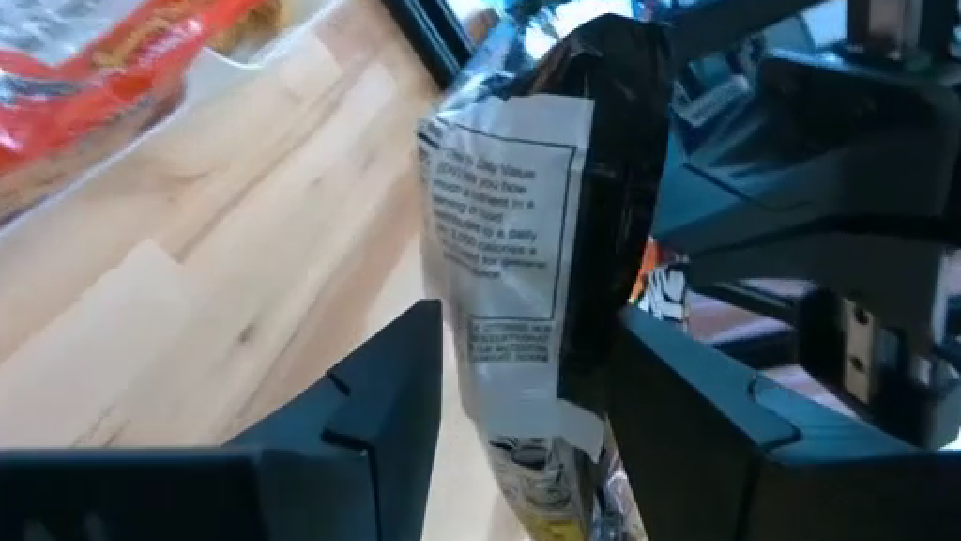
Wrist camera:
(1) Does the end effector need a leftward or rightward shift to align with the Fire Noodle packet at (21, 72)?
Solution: left
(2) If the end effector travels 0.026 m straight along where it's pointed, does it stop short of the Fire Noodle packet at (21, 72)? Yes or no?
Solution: yes
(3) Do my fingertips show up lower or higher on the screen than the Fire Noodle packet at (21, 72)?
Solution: lower
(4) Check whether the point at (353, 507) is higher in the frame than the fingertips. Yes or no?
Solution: no
